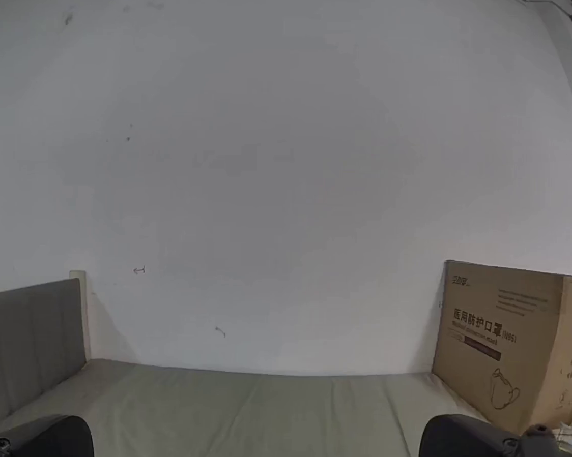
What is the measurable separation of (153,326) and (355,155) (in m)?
1.04

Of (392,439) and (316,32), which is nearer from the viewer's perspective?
(392,439)

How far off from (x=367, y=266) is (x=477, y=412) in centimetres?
68.1

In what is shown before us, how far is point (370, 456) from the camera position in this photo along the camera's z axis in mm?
533

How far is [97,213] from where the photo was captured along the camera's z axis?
1022 millimetres

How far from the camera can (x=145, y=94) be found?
106.9cm

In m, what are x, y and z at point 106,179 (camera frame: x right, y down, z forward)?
(-0.727, -0.228, 1.034)

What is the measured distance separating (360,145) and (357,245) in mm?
397

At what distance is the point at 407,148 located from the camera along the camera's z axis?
44.18 inches

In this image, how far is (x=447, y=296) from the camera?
1.08 metres

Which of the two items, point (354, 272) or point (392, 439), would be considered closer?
point (392, 439)

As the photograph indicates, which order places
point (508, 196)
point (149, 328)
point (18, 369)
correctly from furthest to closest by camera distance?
point (508, 196) → point (149, 328) → point (18, 369)

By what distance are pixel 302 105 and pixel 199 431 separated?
3.842 feet

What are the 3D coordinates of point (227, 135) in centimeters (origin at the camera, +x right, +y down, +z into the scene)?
(-21.7, -36.3, 107.7)

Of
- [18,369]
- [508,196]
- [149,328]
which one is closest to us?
[18,369]

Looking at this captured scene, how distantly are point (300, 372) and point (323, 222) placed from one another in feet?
1.94

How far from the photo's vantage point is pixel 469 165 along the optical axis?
1.14 metres

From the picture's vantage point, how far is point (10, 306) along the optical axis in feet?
1.78

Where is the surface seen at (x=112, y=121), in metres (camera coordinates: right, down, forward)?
(-0.722, -0.490, 1.052)

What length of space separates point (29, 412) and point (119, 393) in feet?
1.02

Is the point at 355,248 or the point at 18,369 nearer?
the point at 18,369

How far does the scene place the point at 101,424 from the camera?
53.0 cm

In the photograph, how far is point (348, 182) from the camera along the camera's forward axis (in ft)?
3.59
